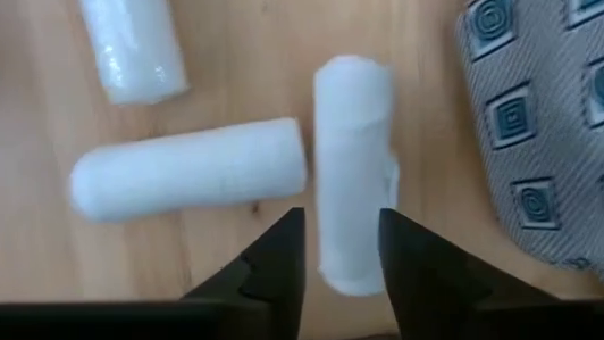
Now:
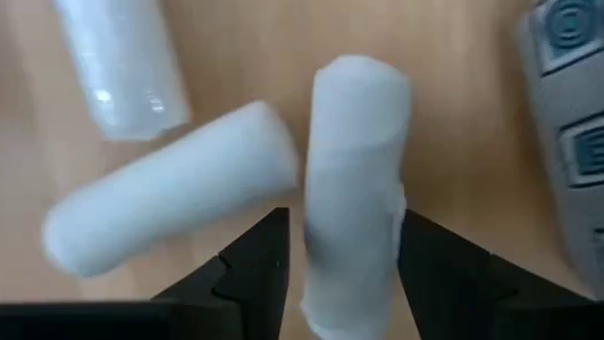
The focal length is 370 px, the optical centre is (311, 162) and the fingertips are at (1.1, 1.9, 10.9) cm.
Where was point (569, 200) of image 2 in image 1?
[493, 161]
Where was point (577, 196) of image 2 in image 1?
[498, 156]
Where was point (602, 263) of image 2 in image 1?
[517, 210]
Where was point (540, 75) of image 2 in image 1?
[471, 61]
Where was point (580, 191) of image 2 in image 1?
[500, 152]
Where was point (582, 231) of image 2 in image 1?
[503, 185]
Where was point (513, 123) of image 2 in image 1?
[453, 100]
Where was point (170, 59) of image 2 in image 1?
[173, 40]
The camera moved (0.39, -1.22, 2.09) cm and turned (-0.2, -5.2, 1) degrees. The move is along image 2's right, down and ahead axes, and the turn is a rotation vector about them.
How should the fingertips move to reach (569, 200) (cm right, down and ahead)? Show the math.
Match in image 1: (493, 161)
Lens distortion: small
Without the rotation = (493, 161) rotated by (0.2, 5.2, -1) degrees = (537, 156)
Shift in y = 156 - 200 = -44 px
Pixels from centre = 156 - 162 = -6 px
Depth = (focal length * move down - pixels from centre * move ahead) / shift = (370 * (-1.22) - (-6) * 2.09) / (-44) = (-451.4 - (-12.54)) / (-44) = -438.86 / (-44) = 10.0 cm
Right of the camera = (x - centre x) * depth / focal length = (569 - 311) * 10.0 / 370 = 7.0 cm
Down from the camera = (y - centre y) * depth / focal length = (200 - 162) * 10.0 / 370 = 1.0 cm
Offset = (right, down, depth) - fingertips = (7.0, 1.0, 10.0) - (1.1, 1.9, 10.9) = (5.9, -0.9, -0.9) cm
Between the fingers? no
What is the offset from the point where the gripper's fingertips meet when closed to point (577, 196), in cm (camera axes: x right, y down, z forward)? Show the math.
Match in image 1: (498, 156)
Lens distortion: small
Without the rotation = (498, 156) rotated by (0.2, 5.2, -1) degrees = (542, 151)
Shift in y = 151 - 196 = -45 px
Pixels from centre = 151 - 162 = -11 px
Depth = (focal length * move down - pixels from centre * move ahead) / shift = (370 * (-1.22) - (-11) * 2.09) / (-45) = (-451.4 - (-22.99)) / (-45) = -428.41 / (-45) = 9.5 cm
Right of the camera = (x - centre x) * depth / focal length = (577 - 311) * 9.5 / 370 = 6.8 cm
Down from the camera = (y - centre y) * depth / focal length = (196 - 162) * 9.5 / 370 = 0.9 cm
Offset = (right, down, depth) - fingertips = (6.8, 0.9, 9.5) - (1.1, 1.9, 10.9) = (5.7, -1.0, -1.4) cm
Between the fingers? no
